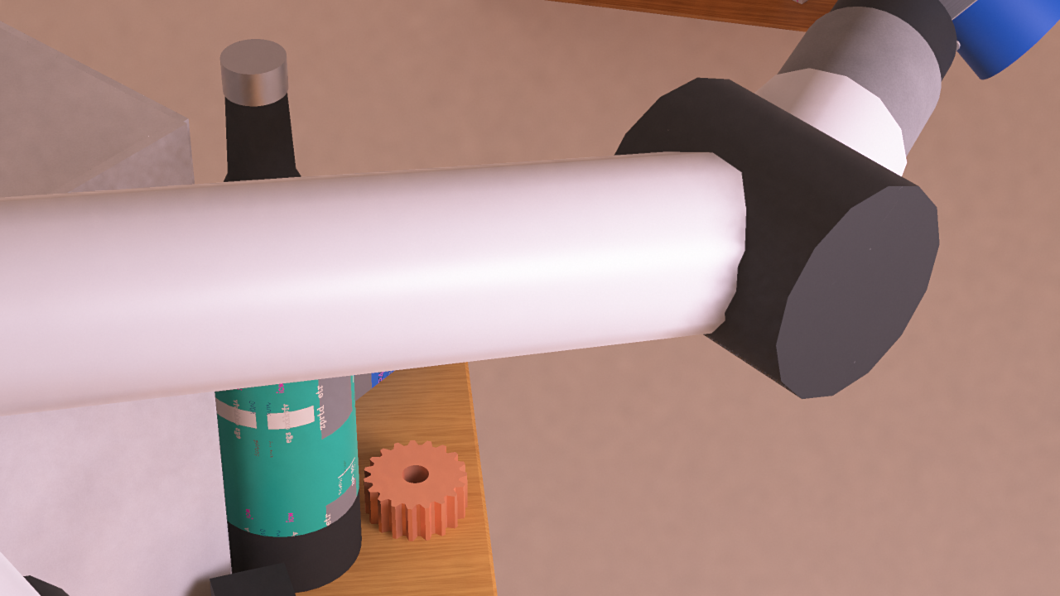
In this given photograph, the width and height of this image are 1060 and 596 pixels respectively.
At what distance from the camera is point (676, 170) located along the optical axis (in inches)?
36.85

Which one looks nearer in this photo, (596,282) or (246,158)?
(596,282)

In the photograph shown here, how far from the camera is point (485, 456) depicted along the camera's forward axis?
2.580 m

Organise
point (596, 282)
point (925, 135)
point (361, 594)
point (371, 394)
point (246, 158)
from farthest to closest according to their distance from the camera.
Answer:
point (925, 135), point (371, 394), point (361, 594), point (246, 158), point (596, 282)

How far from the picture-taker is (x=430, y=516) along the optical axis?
1.297 m

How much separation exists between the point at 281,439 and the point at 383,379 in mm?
206

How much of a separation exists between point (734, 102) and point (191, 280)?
26.1 cm

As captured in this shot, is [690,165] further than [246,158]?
No

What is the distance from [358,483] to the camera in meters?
1.273

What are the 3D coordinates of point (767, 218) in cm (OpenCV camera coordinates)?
(8.9, -3.0, 93.1)

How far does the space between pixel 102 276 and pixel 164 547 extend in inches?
16.52

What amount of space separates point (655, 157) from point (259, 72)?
242 millimetres

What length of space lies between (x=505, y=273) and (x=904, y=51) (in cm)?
25.1

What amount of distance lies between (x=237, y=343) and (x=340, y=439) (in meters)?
0.406

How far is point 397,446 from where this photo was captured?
1329mm

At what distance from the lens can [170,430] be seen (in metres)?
1.164

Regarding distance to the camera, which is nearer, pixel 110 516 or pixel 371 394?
pixel 110 516

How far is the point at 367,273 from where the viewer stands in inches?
33.47

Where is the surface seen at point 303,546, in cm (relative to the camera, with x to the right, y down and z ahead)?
(-11.5, 12.6, 125.5)

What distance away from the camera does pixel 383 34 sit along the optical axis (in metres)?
3.236

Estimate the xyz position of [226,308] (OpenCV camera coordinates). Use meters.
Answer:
(-0.101, 0.003, 0.823)

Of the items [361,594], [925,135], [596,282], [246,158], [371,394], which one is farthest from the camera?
[925,135]

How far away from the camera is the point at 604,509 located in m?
2.517
